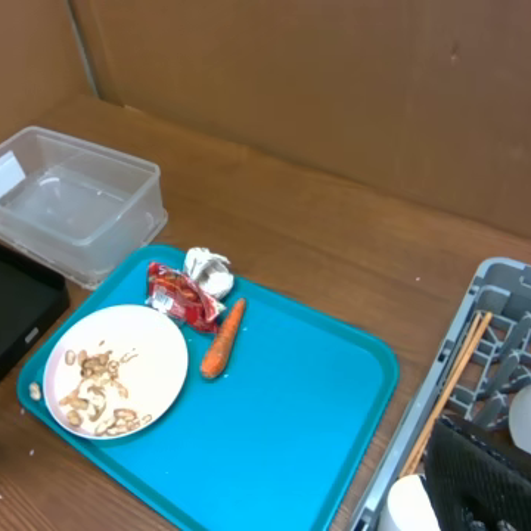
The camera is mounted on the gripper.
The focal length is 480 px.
In reality, the plate @ (129, 332) is 0.185 m wide.
From where the picture was taken, the small orange carrot @ (220, 351) is about 0.591 m away.
